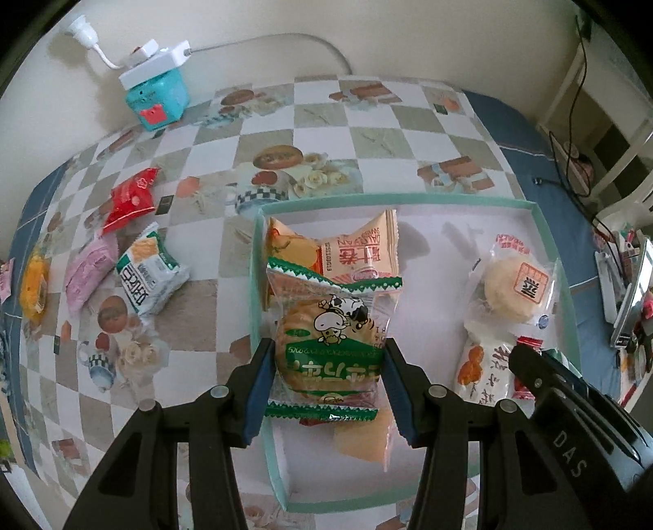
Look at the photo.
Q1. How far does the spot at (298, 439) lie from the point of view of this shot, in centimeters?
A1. roughly 16 centimeters

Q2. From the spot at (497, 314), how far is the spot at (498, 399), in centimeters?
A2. roughly 7 centimeters

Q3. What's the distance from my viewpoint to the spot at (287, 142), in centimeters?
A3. roughly 25 centimeters

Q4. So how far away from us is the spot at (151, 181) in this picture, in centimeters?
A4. roughly 21 centimeters

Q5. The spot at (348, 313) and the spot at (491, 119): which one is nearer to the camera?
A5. the spot at (348, 313)

